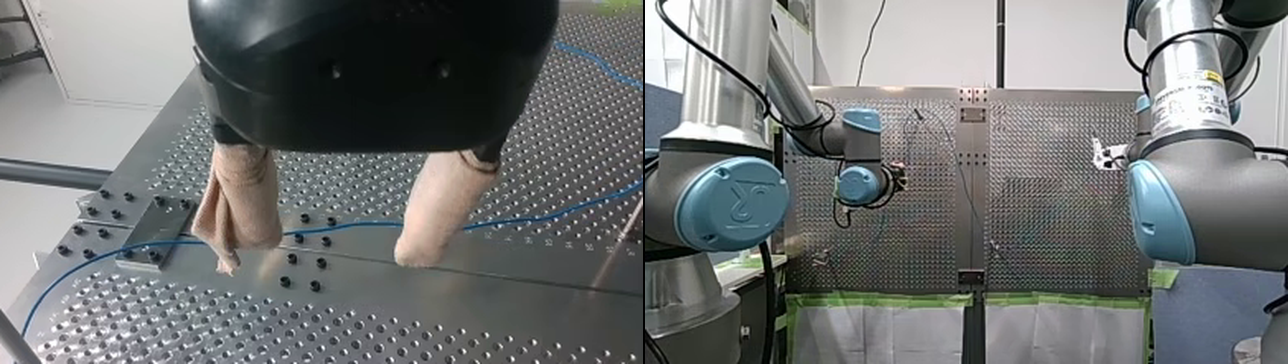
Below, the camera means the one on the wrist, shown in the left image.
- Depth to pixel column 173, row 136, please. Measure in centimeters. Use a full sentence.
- The depth of pixel column 173, row 136 is 68.0 cm.
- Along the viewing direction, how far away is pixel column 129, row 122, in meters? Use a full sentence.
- Pixel column 129, row 122 is at a depth of 1.892 m.
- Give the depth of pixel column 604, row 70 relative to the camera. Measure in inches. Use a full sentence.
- Pixel column 604, row 70 is at a depth of 31.1 in.
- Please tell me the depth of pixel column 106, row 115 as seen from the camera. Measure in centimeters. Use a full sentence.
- Along the camera's viewing axis, pixel column 106, row 115 is 192.9 cm out.
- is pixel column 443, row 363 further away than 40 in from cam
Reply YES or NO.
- NO.
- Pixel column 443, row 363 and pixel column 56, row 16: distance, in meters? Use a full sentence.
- Pixel column 56, row 16 lies at a distance from pixel column 443, row 363 of about 1.821 m.
